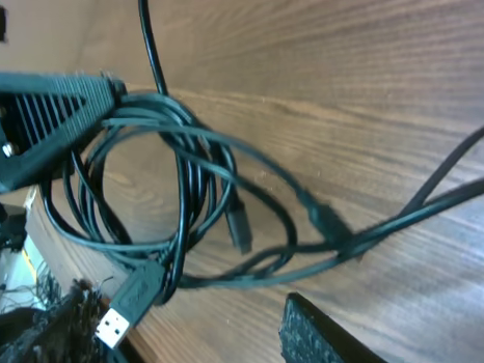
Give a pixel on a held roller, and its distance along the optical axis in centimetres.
I can't find the held roller in this picture.

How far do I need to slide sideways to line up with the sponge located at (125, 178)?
I don't see a sponge.

